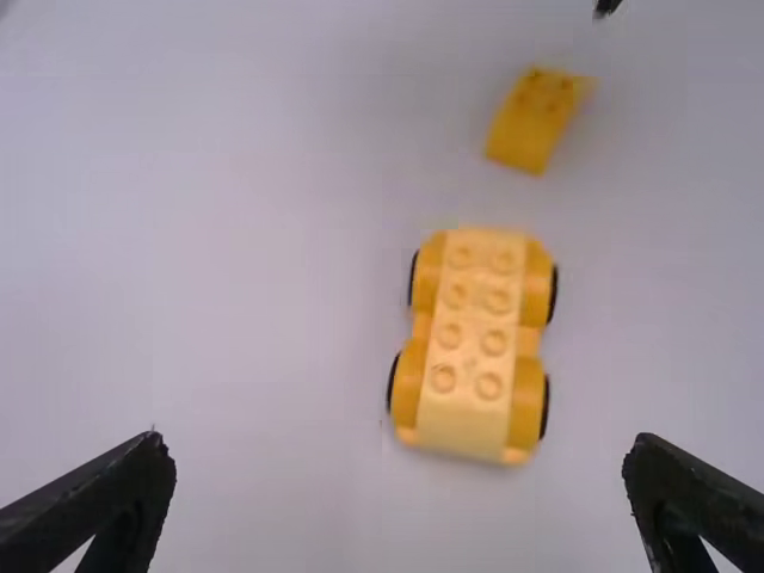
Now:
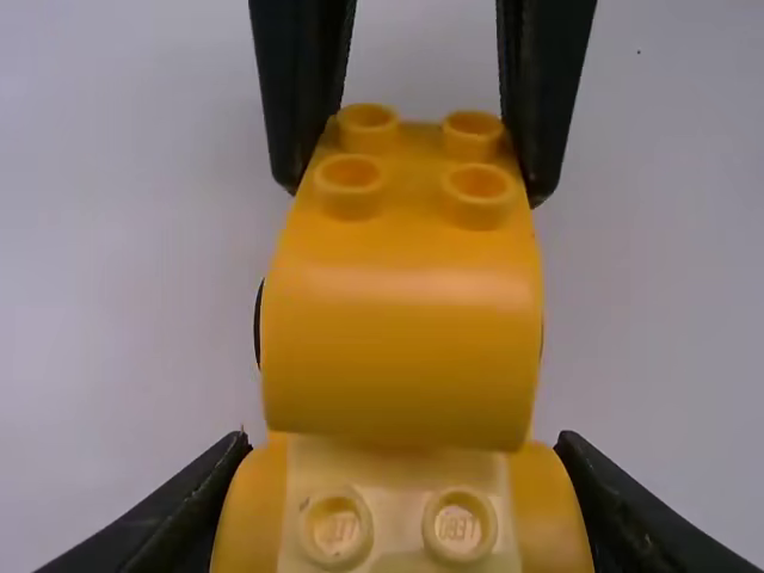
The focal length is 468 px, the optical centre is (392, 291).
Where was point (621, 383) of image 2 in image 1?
[584, 313]
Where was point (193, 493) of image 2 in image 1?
on the gripper
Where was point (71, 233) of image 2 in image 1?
[278, 189]
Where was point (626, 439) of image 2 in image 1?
[577, 342]
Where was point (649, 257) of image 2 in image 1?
[630, 238]
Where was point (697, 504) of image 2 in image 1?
[604, 377]
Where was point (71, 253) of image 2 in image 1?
[280, 203]
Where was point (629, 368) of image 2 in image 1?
[592, 305]
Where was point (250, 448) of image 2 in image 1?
on the gripper
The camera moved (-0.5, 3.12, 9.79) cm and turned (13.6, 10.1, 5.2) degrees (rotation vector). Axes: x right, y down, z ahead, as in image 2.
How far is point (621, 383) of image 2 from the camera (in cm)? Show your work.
In image 1: (584, 313)
Lens distortion: small
With the camera's turn undone = (584, 313) rotated by (-13.6, -10.1, -5.2) degrees = (504, 410)
Parallax in x = 504 - 621 = -117 px
Pixels from centre = 504 - 392 = 112 px
Depth = (focal length * move right - pixels from centre * move ahead) / parallax = (468 * (-0.5) - 112 * 9.79) / (-117) = (-234 - 1096.48) / (-117) = -1330.48 / (-117) = 11.4 cm
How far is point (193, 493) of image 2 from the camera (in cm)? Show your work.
In image 1: it moves with the camera, so can't triangulate
Estimated depth ~ 6.4 cm
